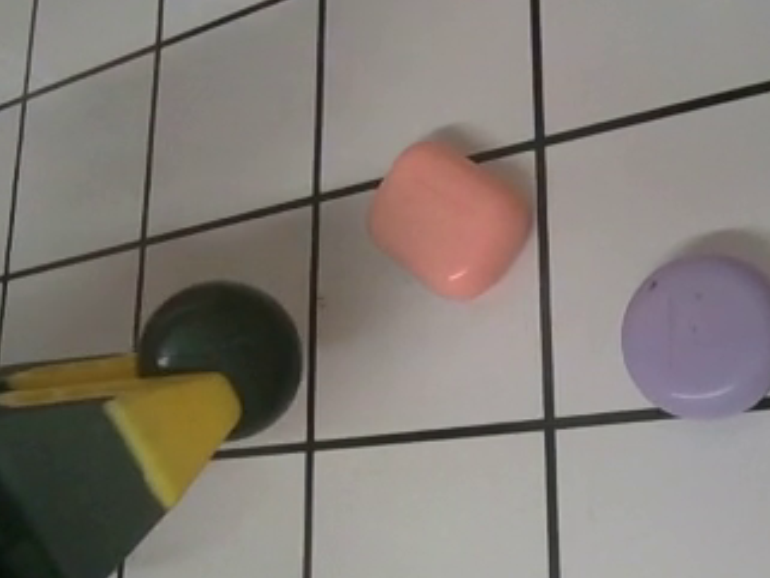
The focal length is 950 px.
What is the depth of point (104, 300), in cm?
43.7
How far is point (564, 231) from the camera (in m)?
0.324
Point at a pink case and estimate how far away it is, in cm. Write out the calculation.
Pixel: (447, 214)
Edges: (410, 271), (485, 168)
Size in the image = √((485 - 410)² + (271 - 168)²) = 127 px
Real size ≈ 4.4 cm
Depth = focal length × real size / size in the image = 950 × 4.4 / 127 = 32.9 cm
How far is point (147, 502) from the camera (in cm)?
25.7
